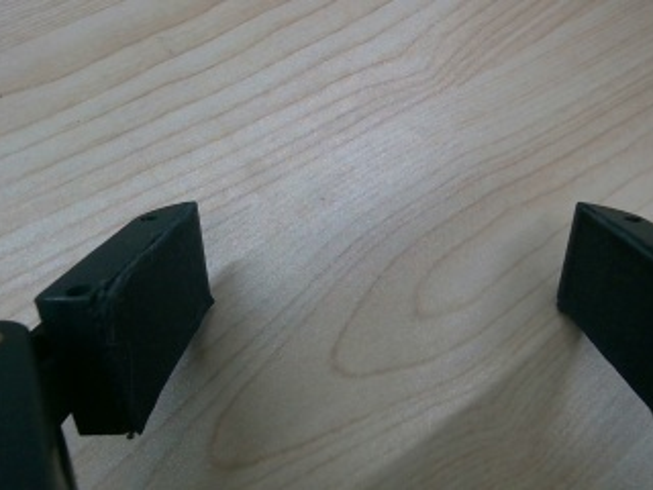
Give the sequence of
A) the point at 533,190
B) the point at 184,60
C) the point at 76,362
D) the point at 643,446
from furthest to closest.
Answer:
the point at 184,60, the point at 533,190, the point at 643,446, the point at 76,362

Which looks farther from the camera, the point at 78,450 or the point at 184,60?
the point at 184,60

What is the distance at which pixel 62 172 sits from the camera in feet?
0.410

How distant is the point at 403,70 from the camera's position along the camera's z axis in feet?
0.438

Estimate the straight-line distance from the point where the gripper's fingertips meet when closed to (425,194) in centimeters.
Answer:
2.0

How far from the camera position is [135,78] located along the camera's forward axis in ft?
0.444

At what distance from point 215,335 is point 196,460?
0.088 feet

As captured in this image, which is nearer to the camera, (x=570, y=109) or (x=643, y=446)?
(x=643, y=446)

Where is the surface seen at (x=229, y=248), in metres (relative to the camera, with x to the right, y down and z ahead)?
(-0.024, 0.001, 0.115)

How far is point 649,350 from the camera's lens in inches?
2.72

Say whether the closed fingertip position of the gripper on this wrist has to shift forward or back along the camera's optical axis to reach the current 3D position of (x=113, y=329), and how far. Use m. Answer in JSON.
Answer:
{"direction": "back", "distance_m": 0.039}

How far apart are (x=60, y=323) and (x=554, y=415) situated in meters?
0.098

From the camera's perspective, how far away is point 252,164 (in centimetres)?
12.4

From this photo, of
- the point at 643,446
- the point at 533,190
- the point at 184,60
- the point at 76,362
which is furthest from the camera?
the point at 184,60

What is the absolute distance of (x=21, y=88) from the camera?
0.135 meters

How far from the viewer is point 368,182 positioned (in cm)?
12.0

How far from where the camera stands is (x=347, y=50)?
0.138 m

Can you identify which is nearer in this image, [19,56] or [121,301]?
[121,301]

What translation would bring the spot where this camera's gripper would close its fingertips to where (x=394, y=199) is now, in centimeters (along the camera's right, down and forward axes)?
(0.6, -0.8, 1.1)

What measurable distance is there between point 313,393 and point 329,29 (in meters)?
0.109

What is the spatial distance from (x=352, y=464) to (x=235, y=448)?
1.01 inches

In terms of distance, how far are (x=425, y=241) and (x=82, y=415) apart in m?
0.081

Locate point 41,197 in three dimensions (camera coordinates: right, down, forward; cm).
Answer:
(-7.5, -1.3, 12.2)

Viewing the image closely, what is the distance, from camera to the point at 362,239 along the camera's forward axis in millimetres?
114

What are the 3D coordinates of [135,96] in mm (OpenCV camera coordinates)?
(-55, -43, 133)

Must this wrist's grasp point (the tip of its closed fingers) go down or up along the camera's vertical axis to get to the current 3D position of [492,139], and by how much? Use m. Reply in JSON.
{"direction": "up", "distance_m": 0.026}

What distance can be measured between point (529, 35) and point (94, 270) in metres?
0.140
